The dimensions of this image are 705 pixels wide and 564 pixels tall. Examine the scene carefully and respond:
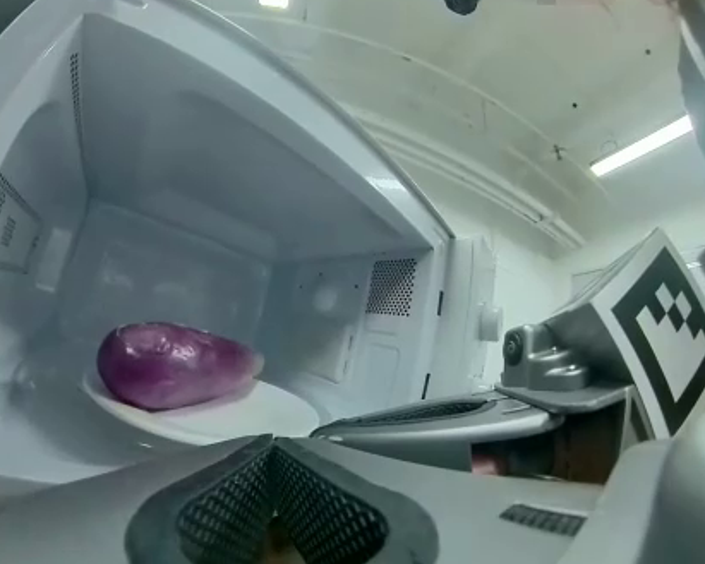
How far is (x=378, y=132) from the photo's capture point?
2.23 meters

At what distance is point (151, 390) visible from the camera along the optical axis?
9.9 cm

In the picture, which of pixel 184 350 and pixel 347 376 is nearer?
pixel 184 350

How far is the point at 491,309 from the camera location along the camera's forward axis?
25.9cm

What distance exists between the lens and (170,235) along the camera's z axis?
0.890ft

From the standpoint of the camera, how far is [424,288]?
0.771ft

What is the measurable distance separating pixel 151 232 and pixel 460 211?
126.50 inches

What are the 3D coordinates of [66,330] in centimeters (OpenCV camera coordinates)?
(-30.8, 4.8, 16.9)

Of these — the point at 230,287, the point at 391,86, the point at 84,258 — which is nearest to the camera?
the point at 84,258

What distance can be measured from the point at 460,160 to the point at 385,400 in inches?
108.15

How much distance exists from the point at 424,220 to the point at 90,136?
25.8 centimetres

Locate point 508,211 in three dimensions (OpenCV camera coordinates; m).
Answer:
(2.097, -0.933, 3.366)

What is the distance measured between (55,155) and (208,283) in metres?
0.25

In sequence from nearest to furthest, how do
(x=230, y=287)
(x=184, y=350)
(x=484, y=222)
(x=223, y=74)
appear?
(x=223, y=74)
(x=184, y=350)
(x=230, y=287)
(x=484, y=222)

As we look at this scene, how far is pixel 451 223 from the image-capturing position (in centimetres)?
290.6

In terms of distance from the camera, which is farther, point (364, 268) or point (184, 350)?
point (364, 268)

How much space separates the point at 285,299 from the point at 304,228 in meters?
0.13

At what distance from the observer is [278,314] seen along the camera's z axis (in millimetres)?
341

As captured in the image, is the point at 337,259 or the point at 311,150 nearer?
the point at 311,150

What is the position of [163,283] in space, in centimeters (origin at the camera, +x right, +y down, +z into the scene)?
(-23.5, -0.1, 26.8)

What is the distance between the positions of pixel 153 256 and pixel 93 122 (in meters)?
0.20

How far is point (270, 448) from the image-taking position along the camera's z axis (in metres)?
0.09

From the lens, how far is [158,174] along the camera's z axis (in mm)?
166
